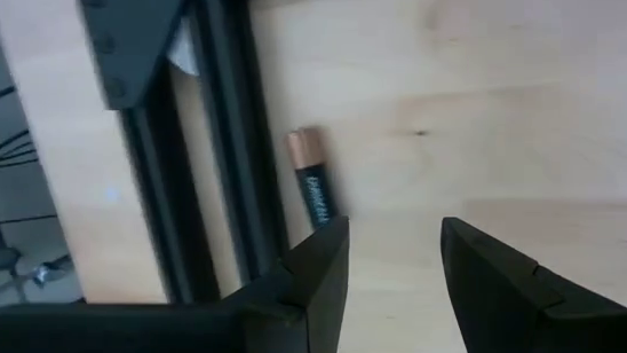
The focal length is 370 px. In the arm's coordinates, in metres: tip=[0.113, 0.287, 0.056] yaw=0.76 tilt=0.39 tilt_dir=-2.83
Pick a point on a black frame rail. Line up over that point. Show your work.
Black frame rail: pixel (228, 159)
Where the gripper would land: (431, 195)
Offset right in the picture ≈ -0.090 m
Offset up in the picture ≈ 0.014 m
Picture right, in the arm's axes = (cos(yaw), sin(yaw)) = (cos(0.76), sin(0.76)) = (0.725, 0.689)
Picture up, in the arm's axes = (-sin(yaw), cos(yaw)) = (-0.689, 0.725)
Move = offset right × picture right + offset up × picture up = -0.090 × (0.725, 0.689) + 0.014 × (-0.689, 0.725) = (-0.075, -0.052) m
New position = tip + move = (0.113, 0.287) + (-0.075, -0.052) = (0.038, 0.235) m
Length of the move = √((-0.075)² + (-0.052)²) = 0.091 m
Lined up before moving (within 0.02 m)? 0.091 ≥ 0.02, so no
